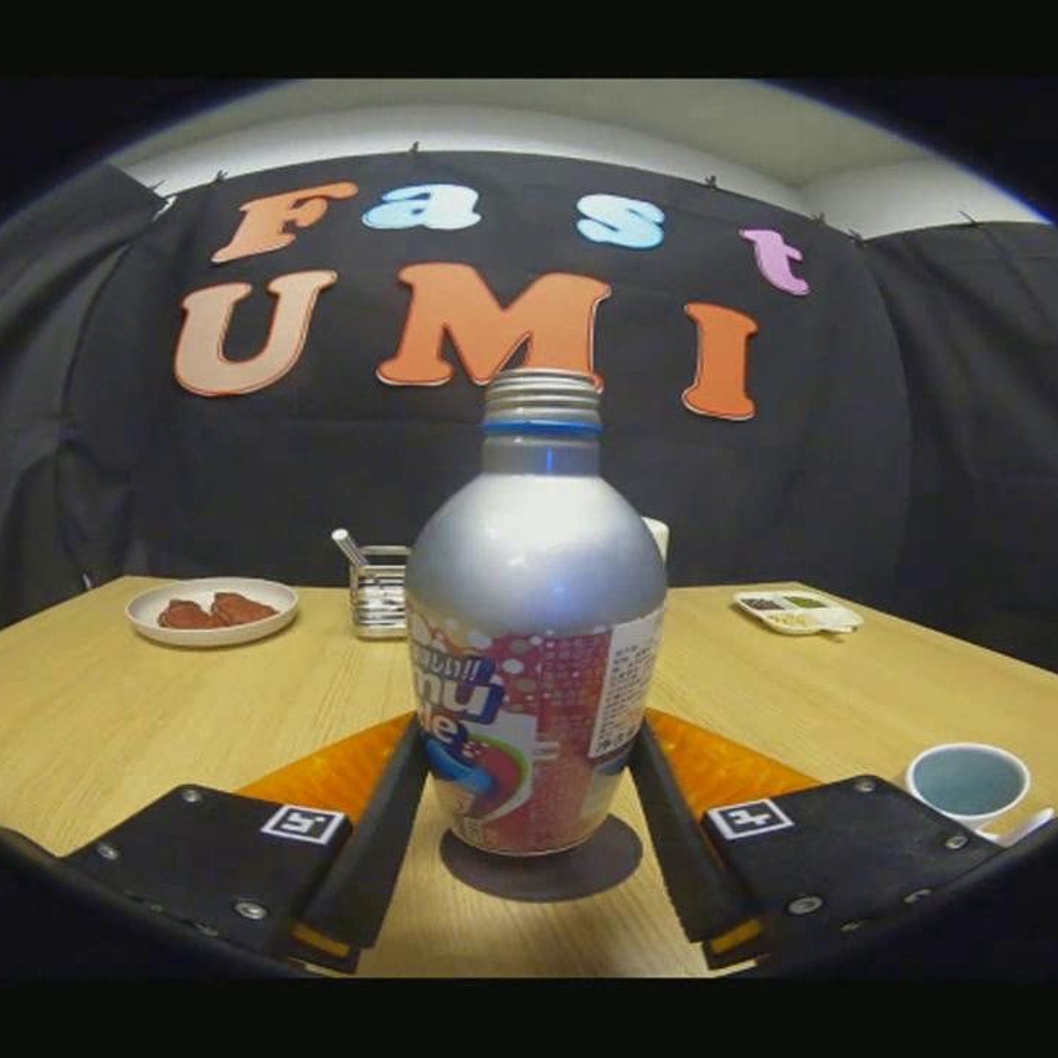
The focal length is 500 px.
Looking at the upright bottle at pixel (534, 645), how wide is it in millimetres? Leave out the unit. 55
